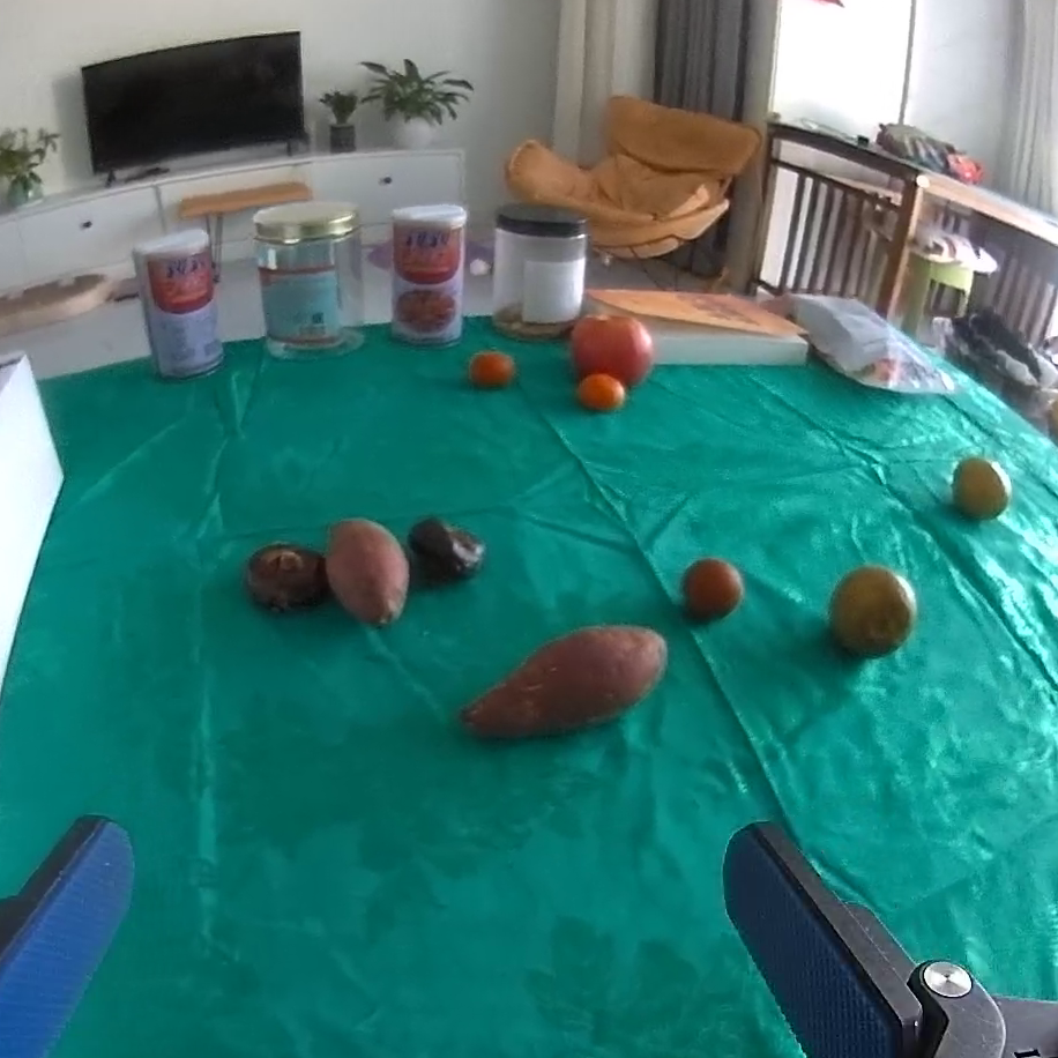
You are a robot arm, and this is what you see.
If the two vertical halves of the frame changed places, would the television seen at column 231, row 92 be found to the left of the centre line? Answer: no
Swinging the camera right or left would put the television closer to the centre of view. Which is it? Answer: left
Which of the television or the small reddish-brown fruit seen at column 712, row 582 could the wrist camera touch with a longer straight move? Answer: the television
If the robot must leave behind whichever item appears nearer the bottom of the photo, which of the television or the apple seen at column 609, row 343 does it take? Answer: the television
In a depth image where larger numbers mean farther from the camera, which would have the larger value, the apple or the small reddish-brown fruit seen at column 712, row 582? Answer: the apple
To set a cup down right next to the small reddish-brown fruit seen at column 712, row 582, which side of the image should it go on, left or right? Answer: right
